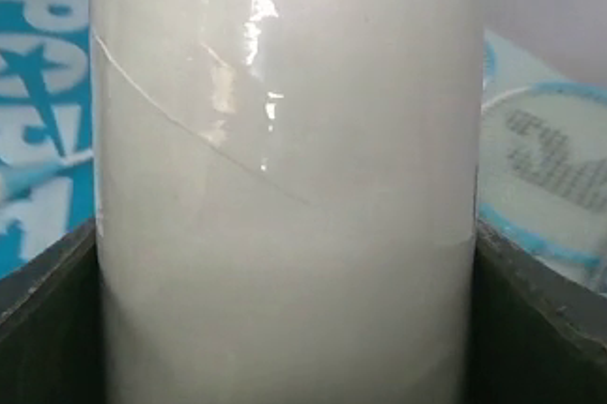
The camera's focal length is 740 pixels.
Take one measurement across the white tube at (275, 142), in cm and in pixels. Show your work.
Physical size ≈ 5.5 cm
Opposite edges: (98, 142), (476, 142)
Apparent size = 476 - 98 = 378 px
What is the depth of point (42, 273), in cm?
10.8
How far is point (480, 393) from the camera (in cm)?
11.7
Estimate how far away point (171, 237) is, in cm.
9.7
